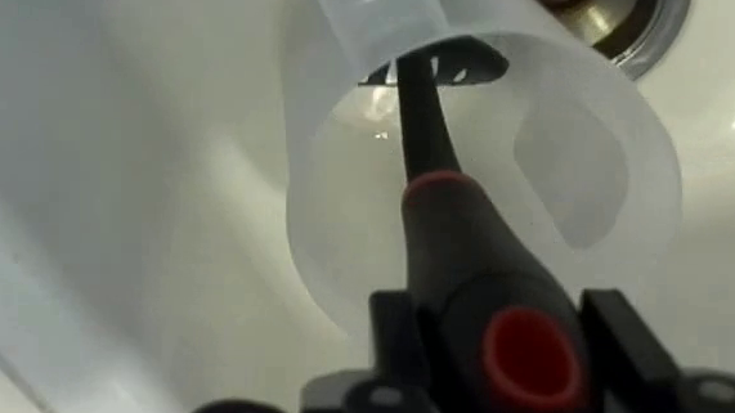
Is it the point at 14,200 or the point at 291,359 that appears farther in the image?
the point at 291,359

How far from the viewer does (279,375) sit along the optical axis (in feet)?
1.520

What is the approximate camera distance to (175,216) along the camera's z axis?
44.5cm

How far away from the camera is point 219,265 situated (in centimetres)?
46.8

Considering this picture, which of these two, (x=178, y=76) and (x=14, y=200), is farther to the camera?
(x=178, y=76)

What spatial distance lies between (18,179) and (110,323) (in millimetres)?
61

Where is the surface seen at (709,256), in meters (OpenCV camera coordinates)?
(0.177, 0.026, 0.496)

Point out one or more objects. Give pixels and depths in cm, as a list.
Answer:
- black spatula (474,265): 16.7 cm

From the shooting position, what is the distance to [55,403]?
33.7cm

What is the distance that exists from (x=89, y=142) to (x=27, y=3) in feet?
0.216

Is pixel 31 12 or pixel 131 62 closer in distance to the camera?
pixel 31 12

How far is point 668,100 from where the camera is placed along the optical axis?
512 millimetres

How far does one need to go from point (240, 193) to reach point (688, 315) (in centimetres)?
23.8

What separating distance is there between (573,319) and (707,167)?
397mm

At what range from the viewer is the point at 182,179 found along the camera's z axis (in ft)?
1.559

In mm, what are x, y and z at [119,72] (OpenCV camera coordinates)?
(-121, -65, 457)

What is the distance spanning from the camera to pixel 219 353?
41.5cm

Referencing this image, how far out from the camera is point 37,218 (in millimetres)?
321
